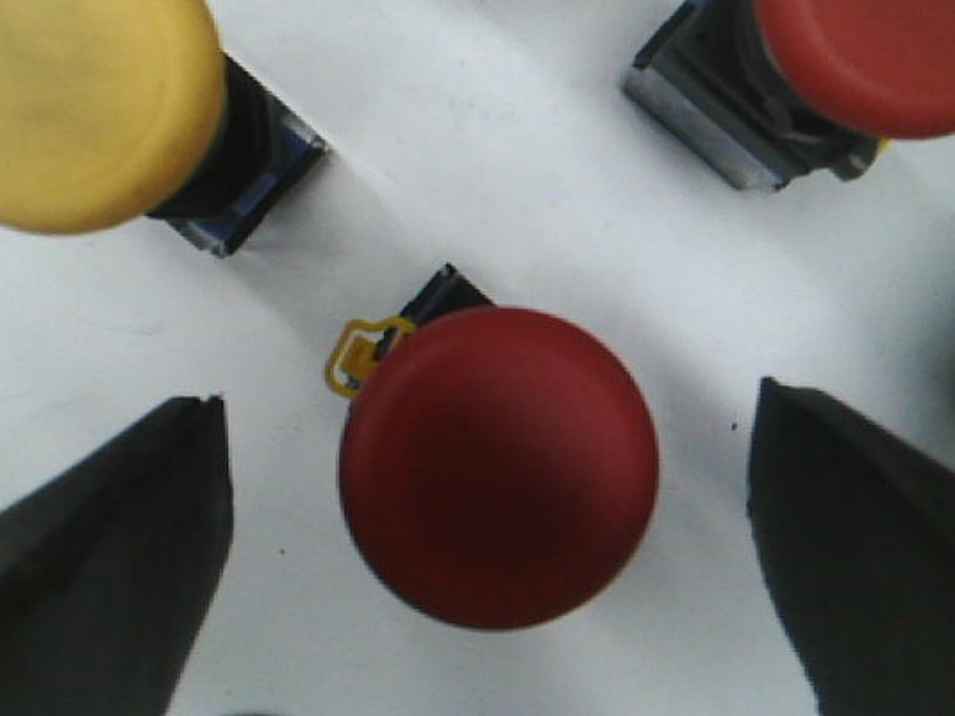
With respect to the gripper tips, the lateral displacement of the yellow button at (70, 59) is 5 centimeters to the left.
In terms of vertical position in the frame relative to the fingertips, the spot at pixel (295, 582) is further down.
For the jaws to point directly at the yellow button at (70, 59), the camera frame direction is up.
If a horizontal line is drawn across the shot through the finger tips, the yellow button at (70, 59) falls above it.
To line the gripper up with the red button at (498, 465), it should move 0 centimeters to the right and 1 centimeter up.
